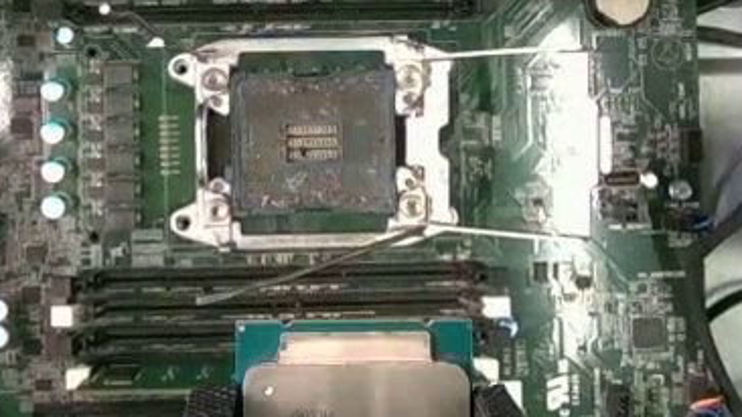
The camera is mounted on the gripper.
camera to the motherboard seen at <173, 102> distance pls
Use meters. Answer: It's about 0.290 m away.
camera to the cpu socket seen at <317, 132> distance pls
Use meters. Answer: It's about 0.289 m away.
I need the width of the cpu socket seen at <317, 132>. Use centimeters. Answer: Around 8.6 cm, I'd say.
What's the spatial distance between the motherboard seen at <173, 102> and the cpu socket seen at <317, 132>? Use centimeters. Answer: They're about 5.3 cm apart.
